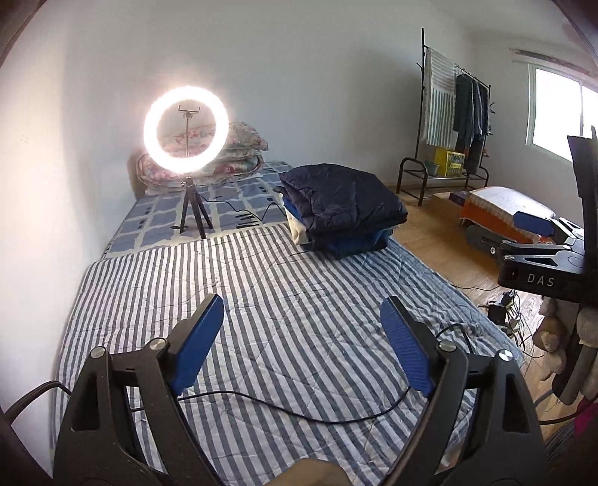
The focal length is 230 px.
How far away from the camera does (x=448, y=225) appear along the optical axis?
1.534 m

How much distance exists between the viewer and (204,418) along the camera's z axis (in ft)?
0.816

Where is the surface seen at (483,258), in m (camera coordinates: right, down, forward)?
(1.204, 0.137, 1.159)

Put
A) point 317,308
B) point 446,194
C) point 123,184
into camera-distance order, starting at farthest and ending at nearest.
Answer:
point 446,194
point 123,184
point 317,308

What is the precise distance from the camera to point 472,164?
1.991 meters

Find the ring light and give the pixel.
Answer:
(186, 129)

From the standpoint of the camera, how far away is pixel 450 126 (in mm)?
1789

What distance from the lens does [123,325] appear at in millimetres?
380

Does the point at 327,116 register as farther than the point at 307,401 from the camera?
Yes

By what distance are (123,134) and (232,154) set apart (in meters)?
0.658

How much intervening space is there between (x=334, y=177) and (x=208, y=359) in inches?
23.42

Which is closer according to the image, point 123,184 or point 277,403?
point 277,403

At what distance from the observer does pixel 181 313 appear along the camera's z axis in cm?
43.8

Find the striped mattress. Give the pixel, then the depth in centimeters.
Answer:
[299, 321], 44.4 centimeters

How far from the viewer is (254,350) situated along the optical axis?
0.378 m

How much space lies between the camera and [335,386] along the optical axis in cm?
31.8

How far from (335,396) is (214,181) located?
122.8cm

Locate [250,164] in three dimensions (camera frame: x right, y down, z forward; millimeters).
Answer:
(-292, -429, 1284)

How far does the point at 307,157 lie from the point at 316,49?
3.064 feet
